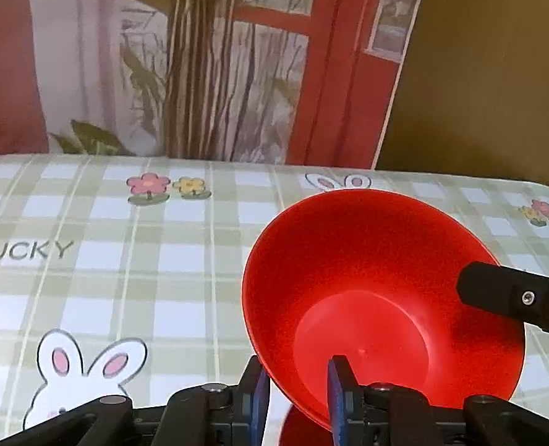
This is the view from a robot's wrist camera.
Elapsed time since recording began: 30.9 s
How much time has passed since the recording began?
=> 30.9 seconds
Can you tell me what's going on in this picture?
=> A gripper with dark fingers is at a checked tablecloth printed with flowers and a bunny, with a tilted, empty red container in front of it and part of another red item below.
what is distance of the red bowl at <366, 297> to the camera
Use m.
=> roughly 0.210 m
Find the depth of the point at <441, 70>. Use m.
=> roughly 0.485 m
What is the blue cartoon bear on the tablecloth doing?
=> It's a white rabbit, not a blue bear.
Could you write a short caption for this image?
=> A shiny red container tilted near black gripper fingers over a cute printed tablecloth.
